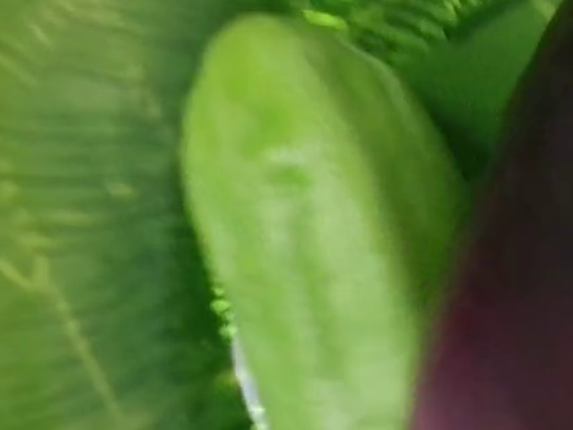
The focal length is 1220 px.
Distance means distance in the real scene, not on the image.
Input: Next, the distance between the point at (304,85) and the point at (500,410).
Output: 7.2 cm
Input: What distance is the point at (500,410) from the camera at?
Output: 15.9 cm
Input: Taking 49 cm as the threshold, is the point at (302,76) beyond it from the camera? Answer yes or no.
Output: no
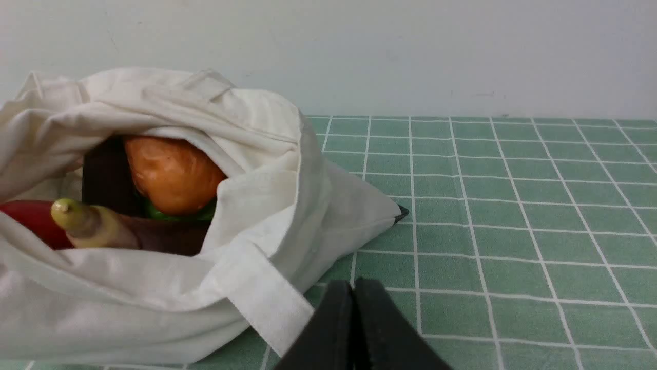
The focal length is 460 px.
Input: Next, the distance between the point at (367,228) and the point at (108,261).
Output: 18.0 cm
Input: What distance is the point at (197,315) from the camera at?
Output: 23.9 cm
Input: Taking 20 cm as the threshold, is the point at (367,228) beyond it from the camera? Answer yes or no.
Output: yes
